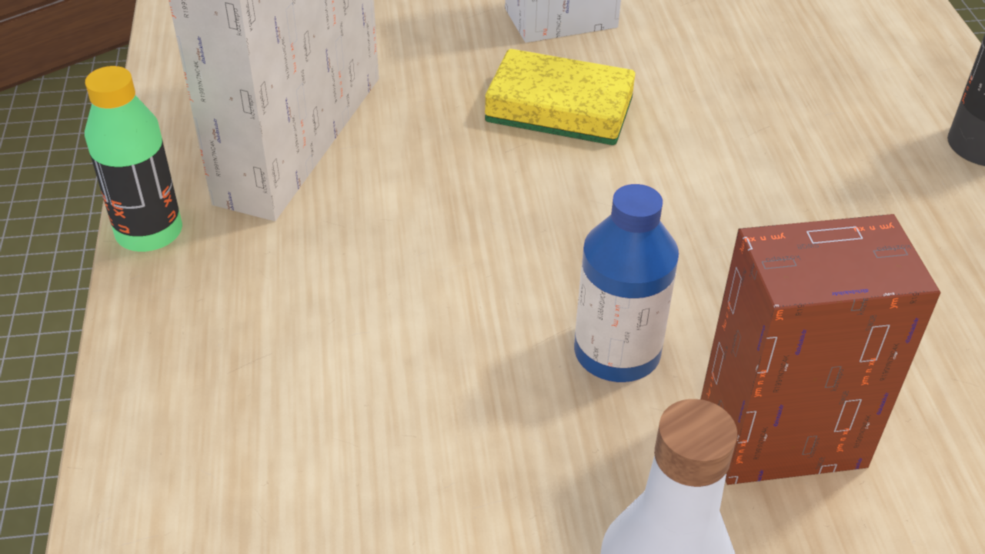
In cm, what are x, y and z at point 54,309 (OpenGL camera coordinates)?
(-75.7, -5.6, -198.3)

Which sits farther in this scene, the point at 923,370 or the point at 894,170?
the point at 894,170

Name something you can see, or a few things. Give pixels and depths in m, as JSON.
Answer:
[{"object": "sponge", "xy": [560, 96], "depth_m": 0.938}]

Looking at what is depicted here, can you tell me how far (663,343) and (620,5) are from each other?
1.410 ft

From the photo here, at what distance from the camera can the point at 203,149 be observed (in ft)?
2.754

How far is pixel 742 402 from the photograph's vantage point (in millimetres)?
657

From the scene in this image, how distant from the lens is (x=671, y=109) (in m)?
0.974

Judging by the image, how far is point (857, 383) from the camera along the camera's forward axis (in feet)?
2.128

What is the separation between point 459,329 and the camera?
792 millimetres

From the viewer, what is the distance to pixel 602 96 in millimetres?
939

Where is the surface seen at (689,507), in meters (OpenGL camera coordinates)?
(0.078, -0.091, -0.455)

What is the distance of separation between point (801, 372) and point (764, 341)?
3.9 centimetres

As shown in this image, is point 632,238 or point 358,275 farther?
point 358,275

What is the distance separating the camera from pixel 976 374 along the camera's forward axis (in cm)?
76.9

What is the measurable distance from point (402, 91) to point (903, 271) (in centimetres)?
50.3

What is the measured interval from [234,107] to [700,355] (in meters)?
0.364

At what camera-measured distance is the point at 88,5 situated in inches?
95.77

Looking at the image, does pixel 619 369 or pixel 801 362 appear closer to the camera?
pixel 801 362
